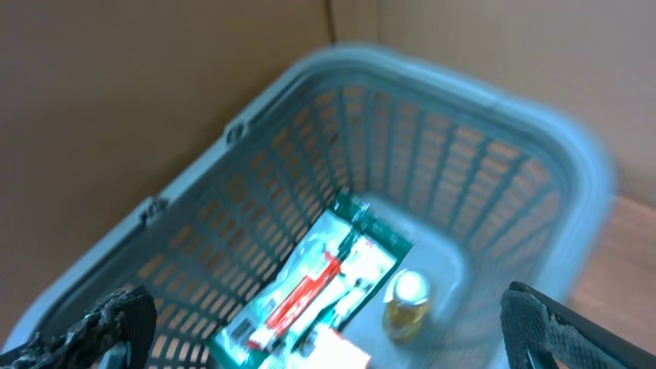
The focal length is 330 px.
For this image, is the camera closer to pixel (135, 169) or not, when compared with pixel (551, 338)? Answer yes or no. No.
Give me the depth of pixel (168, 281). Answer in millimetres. It's roughly 331 mm from the lens.
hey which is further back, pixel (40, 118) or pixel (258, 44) The more distant is pixel (258, 44).
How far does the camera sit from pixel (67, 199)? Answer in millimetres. 315 mm, roughly.
